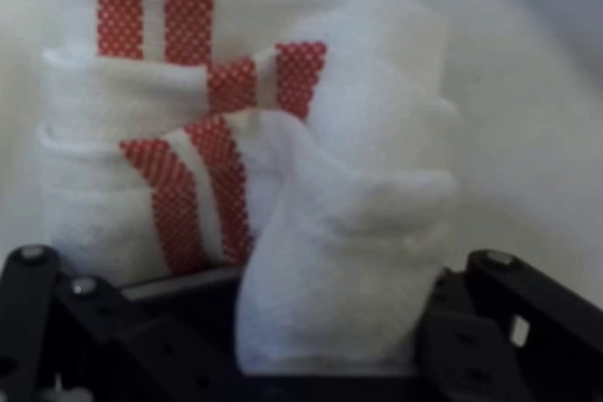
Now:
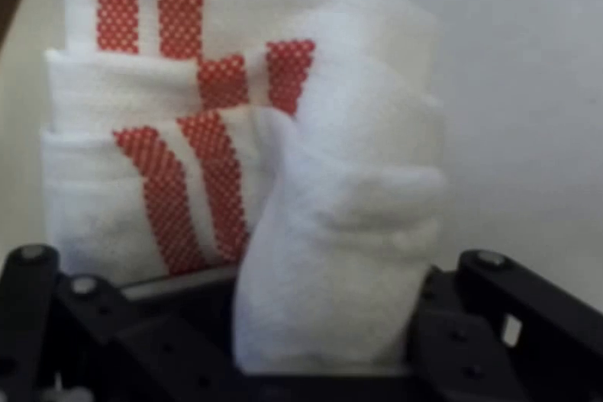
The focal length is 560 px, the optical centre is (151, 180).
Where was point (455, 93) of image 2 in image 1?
hidden
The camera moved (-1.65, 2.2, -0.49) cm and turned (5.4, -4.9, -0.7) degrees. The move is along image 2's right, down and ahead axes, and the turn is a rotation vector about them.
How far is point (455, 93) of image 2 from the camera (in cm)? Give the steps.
Same point in image 1: hidden, so can't triangulate
Estimated depth ≈ 15.9 cm
